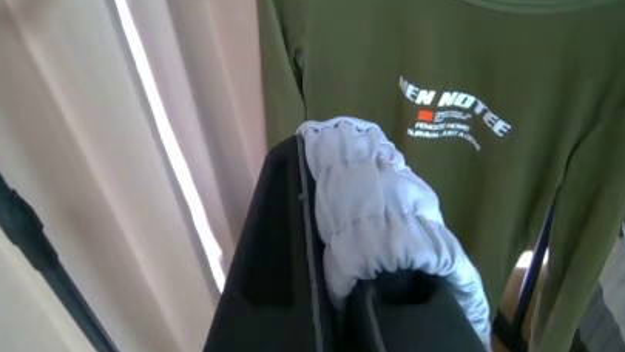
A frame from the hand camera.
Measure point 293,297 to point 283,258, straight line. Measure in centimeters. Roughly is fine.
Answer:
1 cm
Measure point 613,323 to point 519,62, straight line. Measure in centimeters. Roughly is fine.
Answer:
60 cm
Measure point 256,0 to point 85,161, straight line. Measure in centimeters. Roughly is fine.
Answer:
33 cm
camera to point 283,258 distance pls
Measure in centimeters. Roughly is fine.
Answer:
About 9 cm from the camera.
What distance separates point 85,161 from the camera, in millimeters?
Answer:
Its depth is about 705 mm.
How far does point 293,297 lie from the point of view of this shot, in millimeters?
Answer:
I'd estimate 86 mm.
